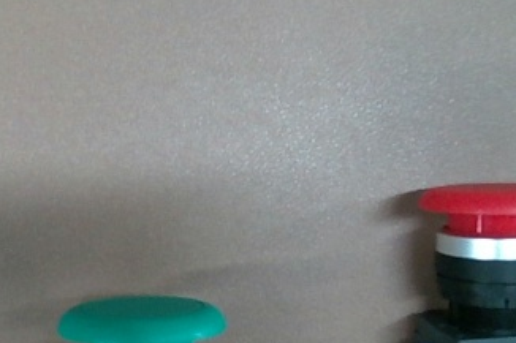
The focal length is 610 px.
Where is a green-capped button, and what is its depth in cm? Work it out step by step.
Location: (135, 334)
Edge pixels: (60, 334), (217, 334)
Apparent size = 217 - 60 = 157 px
Real size: about 3.4 cm
Depth = focal length * real size / apparent size = 610 * 3.4 / 157 = 13.2 cm
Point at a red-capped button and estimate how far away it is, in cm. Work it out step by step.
Location: (494, 211)
Edge pixels: (499, 184), (499, 237)
Apparent size = 237 - 184 = 53 px
Real size: about 1.4 cm
Depth = focal length * real size / apparent size = 610 * 1.4 / 53 = 16.1 cm
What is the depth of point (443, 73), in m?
0.18
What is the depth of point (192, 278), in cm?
17.9
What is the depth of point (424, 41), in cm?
17.5
